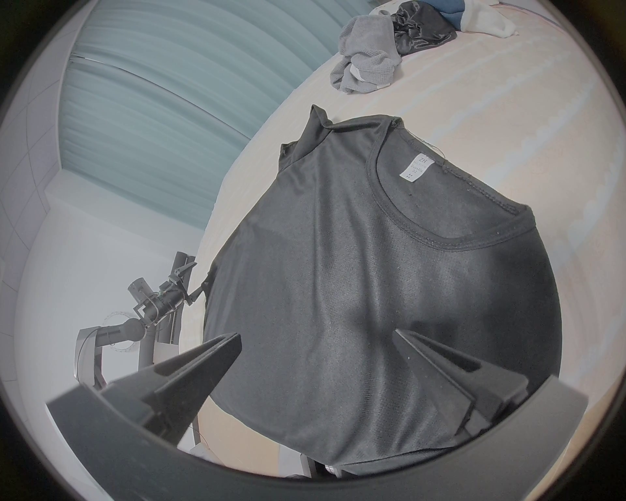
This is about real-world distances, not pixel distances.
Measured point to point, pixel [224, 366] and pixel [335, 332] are four inches apart.
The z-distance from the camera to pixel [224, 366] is three inches.
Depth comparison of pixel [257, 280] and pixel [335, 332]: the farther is pixel [257, 280].
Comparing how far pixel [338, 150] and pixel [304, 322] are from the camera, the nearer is pixel [304, 322].
